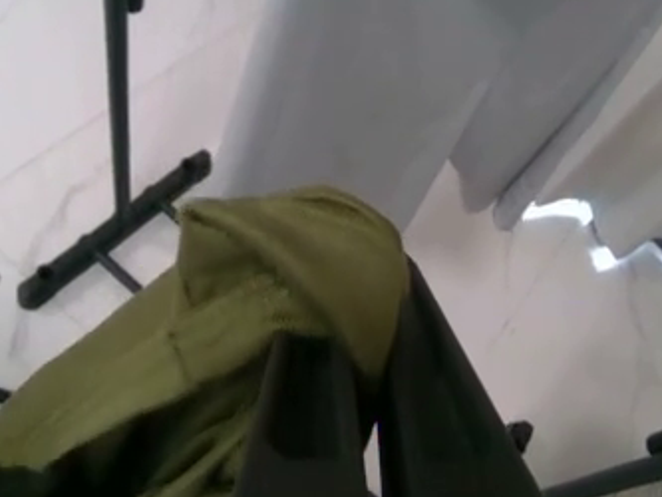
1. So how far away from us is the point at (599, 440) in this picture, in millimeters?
approx. 1109 mm
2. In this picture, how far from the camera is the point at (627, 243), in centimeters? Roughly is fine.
approx. 126 cm
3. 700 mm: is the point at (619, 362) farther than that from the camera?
yes
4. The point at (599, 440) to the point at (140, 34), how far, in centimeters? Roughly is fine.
approx. 114 cm
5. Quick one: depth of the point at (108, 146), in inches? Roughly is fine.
approx. 44 in
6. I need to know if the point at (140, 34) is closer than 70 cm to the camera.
no
